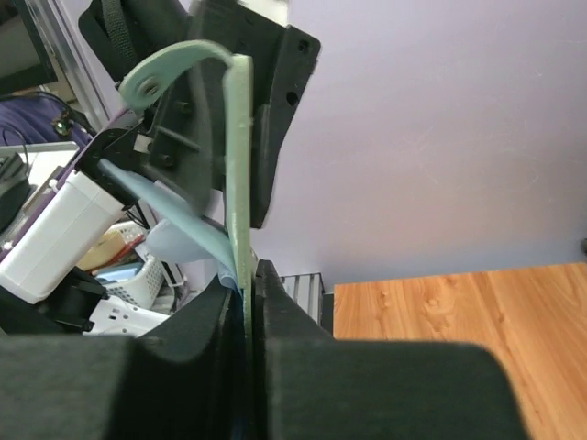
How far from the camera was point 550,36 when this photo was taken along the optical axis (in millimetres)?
539

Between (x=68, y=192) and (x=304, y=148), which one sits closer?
(x=68, y=192)

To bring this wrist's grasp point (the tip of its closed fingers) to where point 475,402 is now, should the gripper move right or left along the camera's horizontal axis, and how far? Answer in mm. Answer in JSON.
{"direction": "right", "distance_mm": 30}

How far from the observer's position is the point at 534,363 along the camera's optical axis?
54.9 centimetres

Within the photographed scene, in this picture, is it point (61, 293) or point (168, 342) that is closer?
point (168, 342)

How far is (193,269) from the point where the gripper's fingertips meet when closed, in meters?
0.702

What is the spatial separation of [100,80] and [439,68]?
52.3 centimetres

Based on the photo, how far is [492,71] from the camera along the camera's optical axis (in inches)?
22.35

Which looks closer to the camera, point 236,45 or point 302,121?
point 236,45

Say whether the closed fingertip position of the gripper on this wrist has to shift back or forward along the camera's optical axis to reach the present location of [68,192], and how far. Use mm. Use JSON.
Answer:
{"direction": "forward", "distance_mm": 181}

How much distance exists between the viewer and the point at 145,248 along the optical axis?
0.839 meters

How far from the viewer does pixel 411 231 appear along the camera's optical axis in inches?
28.37

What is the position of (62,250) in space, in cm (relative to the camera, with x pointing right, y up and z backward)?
(-22.1, -2.9, -36.2)

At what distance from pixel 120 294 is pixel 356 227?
462 millimetres

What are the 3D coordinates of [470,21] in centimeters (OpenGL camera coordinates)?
(23.4, 26.4, -53.5)

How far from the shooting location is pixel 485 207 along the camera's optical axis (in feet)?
2.237

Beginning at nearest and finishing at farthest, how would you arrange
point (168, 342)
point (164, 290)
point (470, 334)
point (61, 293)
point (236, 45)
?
point (168, 342) < point (236, 45) < point (61, 293) < point (470, 334) < point (164, 290)

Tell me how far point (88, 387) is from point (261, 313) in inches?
2.49

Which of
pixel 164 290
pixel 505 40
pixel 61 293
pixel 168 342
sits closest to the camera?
pixel 168 342

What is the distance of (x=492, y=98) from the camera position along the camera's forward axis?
58.7 centimetres

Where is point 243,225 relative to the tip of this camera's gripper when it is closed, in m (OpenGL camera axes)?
(0.001, 0.017, 0.033)

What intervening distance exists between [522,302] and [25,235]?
2.250ft

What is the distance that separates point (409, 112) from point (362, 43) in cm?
12.5

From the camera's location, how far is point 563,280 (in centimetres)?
65.9

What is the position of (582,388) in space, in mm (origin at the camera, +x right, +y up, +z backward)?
(357, -208, -511)

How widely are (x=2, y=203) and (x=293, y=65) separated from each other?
17.53 inches

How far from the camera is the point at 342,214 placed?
71.8 centimetres
